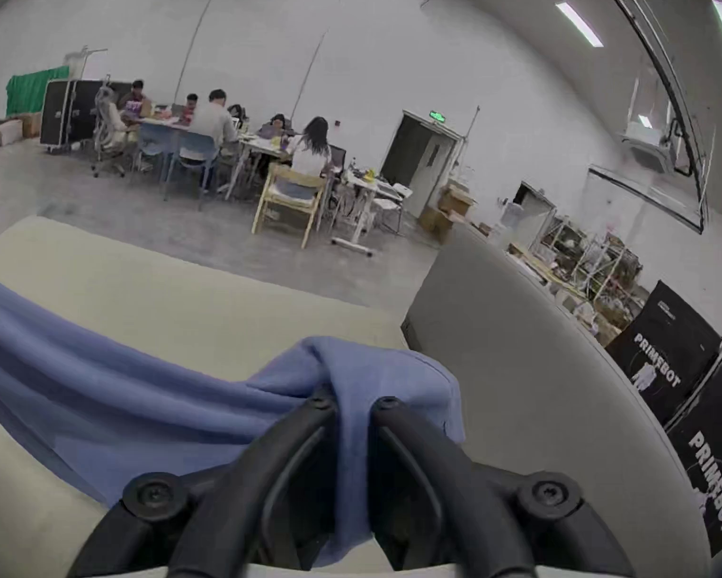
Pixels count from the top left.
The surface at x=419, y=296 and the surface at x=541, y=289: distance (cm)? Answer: I'd say 56 cm.
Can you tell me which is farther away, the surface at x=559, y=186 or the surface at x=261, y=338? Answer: The surface at x=559, y=186 is the farther one.
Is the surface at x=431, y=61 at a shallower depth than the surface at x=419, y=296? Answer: nope
